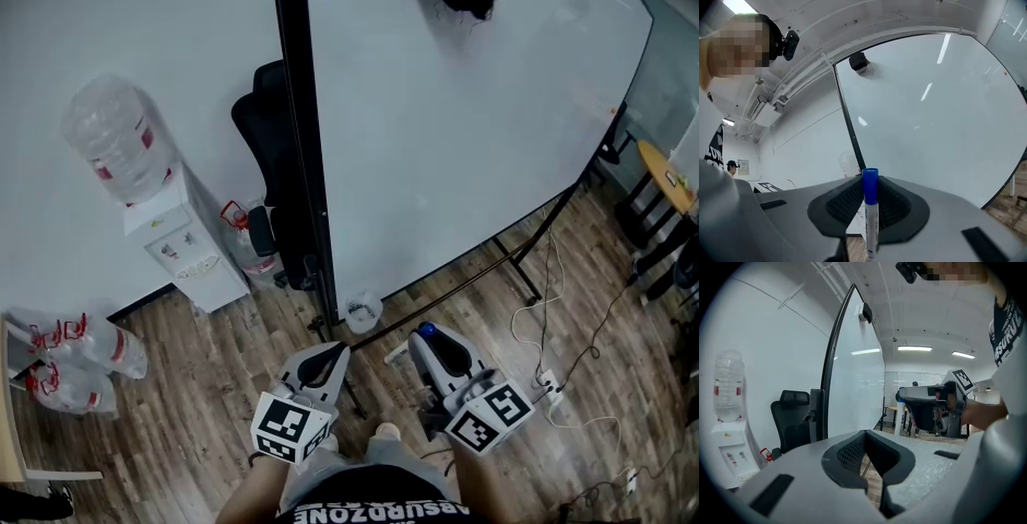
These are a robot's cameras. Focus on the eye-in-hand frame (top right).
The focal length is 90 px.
The blue cap at pixel (x=870, y=188) and the surface at (x=802, y=72) are 203.4 cm apart.
Between the surface at (x=802, y=72) and the surface at (x=878, y=187), the one that comes first in depth is the surface at (x=878, y=187).
Between the blue cap at pixel (x=870, y=188) and the surface at (x=920, y=151), the one more in the foreground is the blue cap at pixel (x=870, y=188).
The surface at (x=856, y=183) and the surface at (x=806, y=150) differ in depth, and the closer of them is the surface at (x=856, y=183).
The distance from the surface at (x=806, y=150) to the surface at (x=817, y=73) is 147.9 cm.
In camera coordinates, the surface at (x=827, y=58) has a depth of 121.1 cm.
